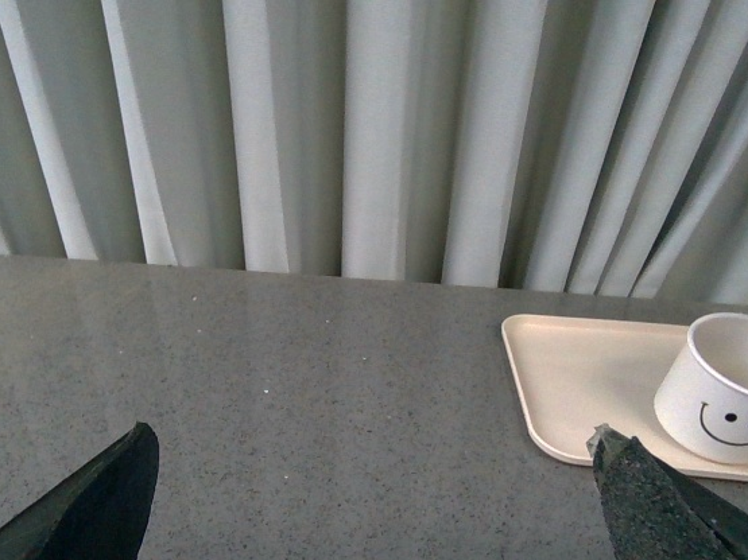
Query: Where does the mug sit, left or right, with respect to the gripper?
Result: right
Query: Need depth of the mug from the camera. Report lengths in centimeters. Number only.
Result: 41.2
